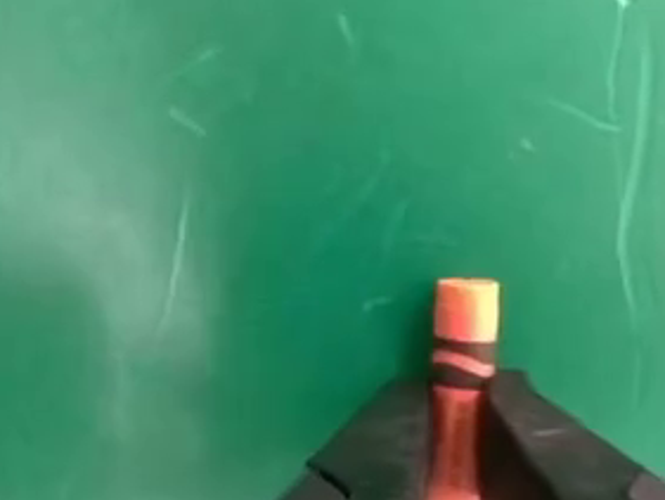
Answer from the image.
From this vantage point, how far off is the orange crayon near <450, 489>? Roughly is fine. 94 mm.
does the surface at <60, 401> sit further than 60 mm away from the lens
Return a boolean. True
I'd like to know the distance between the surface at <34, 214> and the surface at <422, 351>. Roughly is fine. 51 mm.
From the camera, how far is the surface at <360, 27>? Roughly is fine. 96 mm.
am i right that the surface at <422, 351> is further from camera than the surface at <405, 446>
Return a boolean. True
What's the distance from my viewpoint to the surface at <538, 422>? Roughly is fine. 84 mm.
